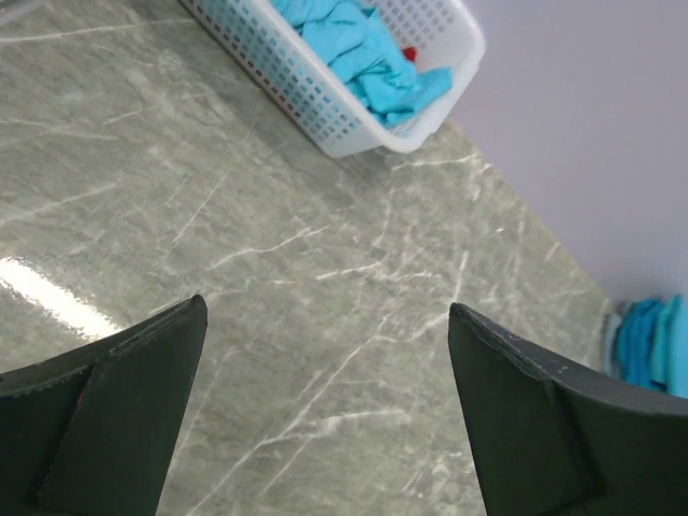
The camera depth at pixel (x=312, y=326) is 0.382 m.
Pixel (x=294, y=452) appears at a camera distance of 0.341 m.
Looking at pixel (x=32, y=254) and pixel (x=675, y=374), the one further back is pixel (x=675, y=374).
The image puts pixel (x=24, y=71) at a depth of 0.305 m.
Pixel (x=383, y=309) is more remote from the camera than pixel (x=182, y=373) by 0.305 m.
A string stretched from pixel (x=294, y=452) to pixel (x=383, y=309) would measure 0.162 m.
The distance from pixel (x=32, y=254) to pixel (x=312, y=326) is 0.217 m.
